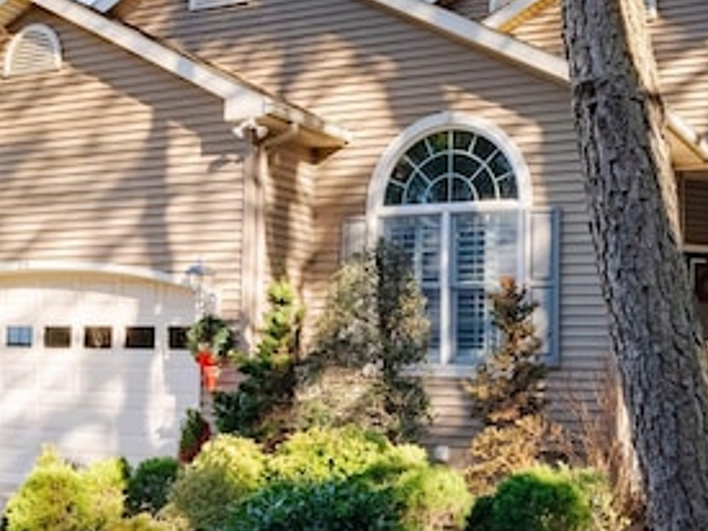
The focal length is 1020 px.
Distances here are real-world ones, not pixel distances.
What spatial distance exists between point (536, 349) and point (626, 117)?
24.5ft

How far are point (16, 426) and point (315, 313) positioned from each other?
4.02 metres

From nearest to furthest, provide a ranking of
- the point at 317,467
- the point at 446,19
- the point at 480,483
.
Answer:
the point at 317,467 → the point at 480,483 → the point at 446,19

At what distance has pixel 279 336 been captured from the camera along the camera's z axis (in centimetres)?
1130

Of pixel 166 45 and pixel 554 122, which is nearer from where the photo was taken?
pixel 554 122

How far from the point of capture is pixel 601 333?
10.5 metres

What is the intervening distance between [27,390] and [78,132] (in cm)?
321

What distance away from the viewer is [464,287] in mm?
11469

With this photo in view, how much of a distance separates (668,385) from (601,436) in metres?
6.91

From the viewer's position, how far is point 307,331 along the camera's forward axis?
11.8m

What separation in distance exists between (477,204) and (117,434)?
500 cm

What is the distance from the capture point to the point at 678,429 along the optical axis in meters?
3.23

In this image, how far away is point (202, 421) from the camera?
37.3ft

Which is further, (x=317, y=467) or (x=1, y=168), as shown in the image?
(x=1, y=168)

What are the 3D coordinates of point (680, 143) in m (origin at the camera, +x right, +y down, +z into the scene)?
(3.64, -1.37, 11.12)

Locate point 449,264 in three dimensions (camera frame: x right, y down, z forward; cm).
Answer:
(109, -1, 1154)

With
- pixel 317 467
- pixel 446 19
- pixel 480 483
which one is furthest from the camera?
pixel 446 19

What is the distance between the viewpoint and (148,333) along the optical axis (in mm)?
12406

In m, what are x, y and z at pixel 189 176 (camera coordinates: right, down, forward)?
(-1.86, -1.01, 12.04)

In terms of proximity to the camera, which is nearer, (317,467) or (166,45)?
(317,467)

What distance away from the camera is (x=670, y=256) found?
10.9ft

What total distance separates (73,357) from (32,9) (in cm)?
435

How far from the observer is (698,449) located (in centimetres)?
321
